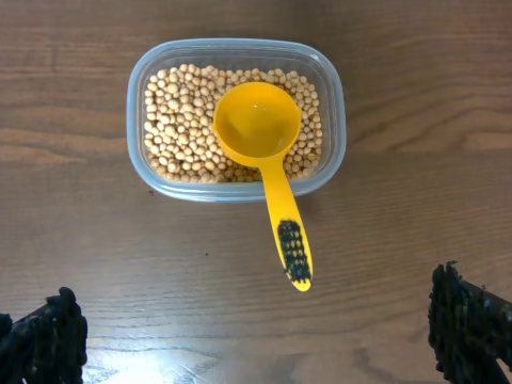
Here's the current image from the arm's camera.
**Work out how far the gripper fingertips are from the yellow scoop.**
roughly 196 mm

